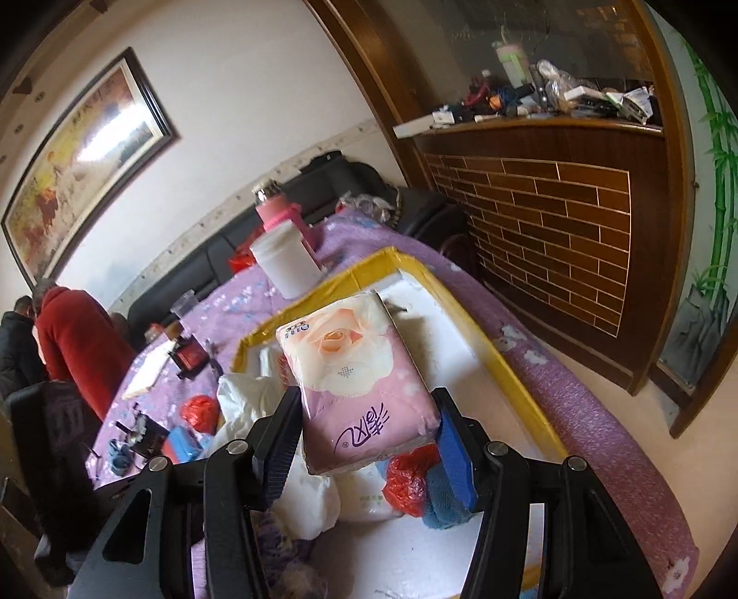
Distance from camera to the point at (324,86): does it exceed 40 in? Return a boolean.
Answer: True
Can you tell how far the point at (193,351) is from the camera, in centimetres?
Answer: 41.3 cm.
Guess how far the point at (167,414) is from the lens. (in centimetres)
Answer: 36.8 cm.
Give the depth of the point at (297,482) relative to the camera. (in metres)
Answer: 0.144 m.
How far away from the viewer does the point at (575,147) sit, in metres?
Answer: 0.433 m.
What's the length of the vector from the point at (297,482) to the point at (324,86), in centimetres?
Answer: 201.5 cm.
